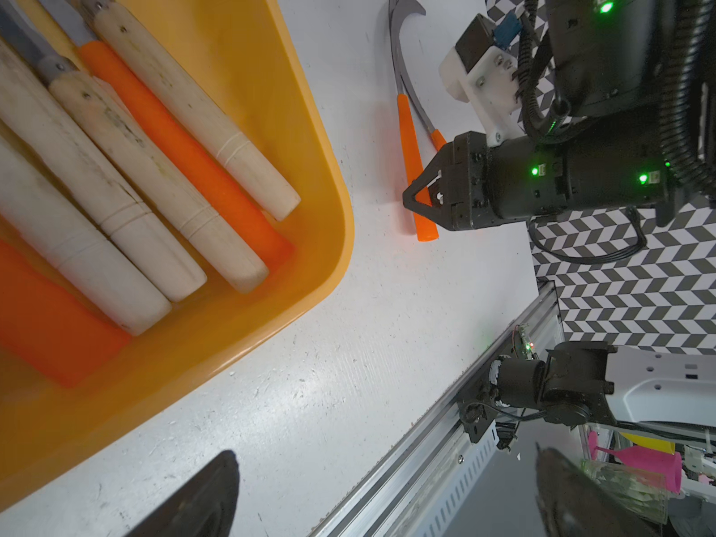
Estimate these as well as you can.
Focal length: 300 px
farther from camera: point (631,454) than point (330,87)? Yes.
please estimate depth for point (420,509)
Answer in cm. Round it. 32 centimetres.
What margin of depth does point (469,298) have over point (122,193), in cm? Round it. 27 centimetres.
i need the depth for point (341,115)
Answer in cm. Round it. 29 centimetres.
